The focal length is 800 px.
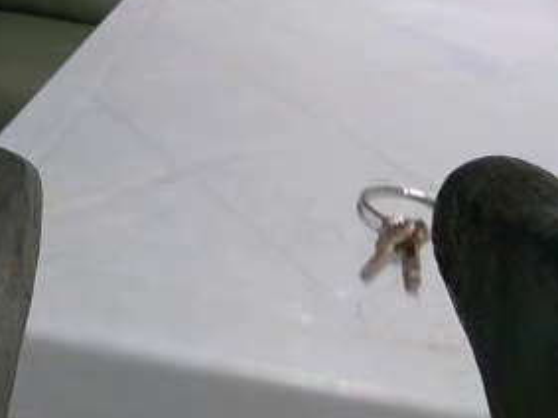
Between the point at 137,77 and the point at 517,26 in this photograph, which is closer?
the point at 137,77

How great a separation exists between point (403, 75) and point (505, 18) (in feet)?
0.830

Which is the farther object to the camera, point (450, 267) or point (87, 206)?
point (87, 206)

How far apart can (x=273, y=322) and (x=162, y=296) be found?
1.55 inches

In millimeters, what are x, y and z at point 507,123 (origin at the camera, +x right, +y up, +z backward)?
(135, 52, -497)

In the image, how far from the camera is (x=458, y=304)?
10.5cm

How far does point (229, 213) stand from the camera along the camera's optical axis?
34.5 centimetres

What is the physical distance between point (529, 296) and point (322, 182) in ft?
0.998

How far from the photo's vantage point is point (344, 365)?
266 millimetres

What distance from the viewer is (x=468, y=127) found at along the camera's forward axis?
0.481 m

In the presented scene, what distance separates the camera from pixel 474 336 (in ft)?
0.330

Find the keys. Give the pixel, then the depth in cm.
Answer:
(395, 227), 35.2 cm

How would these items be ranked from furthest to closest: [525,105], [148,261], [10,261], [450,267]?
[525,105], [148,261], [450,267], [10,261]

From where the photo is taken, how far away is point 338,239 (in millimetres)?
338

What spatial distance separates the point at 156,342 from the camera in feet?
0.851

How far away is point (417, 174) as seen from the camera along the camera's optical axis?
409 mm

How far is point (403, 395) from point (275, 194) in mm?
135

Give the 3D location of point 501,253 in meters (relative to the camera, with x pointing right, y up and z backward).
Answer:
(0.024, -0.005, -0.090)
